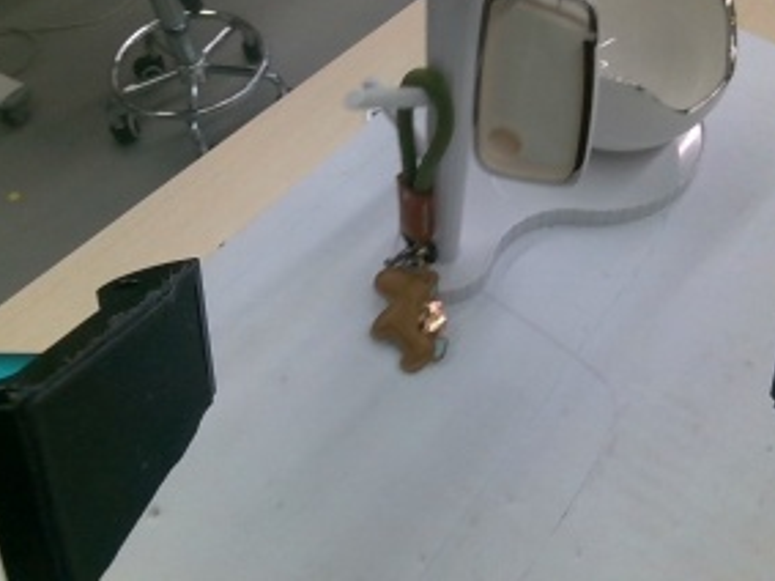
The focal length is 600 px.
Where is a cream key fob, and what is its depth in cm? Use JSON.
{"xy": [535, 86], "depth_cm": 19.5}
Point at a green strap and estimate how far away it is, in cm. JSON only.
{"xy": [428, 130], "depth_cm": 24.5}
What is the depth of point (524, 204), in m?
0.36
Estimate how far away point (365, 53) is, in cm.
48.4
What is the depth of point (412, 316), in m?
0.32
